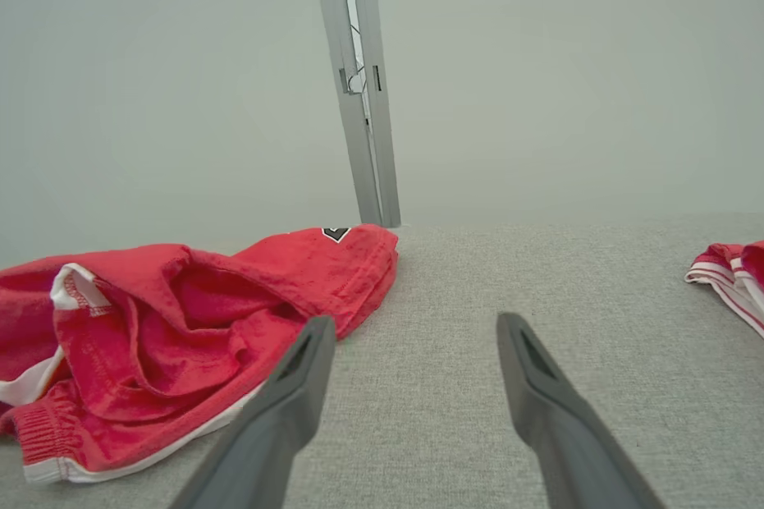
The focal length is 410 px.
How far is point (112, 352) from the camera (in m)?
0.22
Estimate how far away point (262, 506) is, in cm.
6.7
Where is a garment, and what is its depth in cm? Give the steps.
Position in the image: (102, 351)
Edge pixels: (125, 251), (150, 463)
Size in pixels = sqrt((150 - 125)^2 + (463 - 251)^2) = 213 px
Real size ≈ 11.7 cm
Distance from the camera = focal length * real size / size in pixels = 410 * 11.7 / 213 = 22.5 cm
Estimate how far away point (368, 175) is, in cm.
70.6
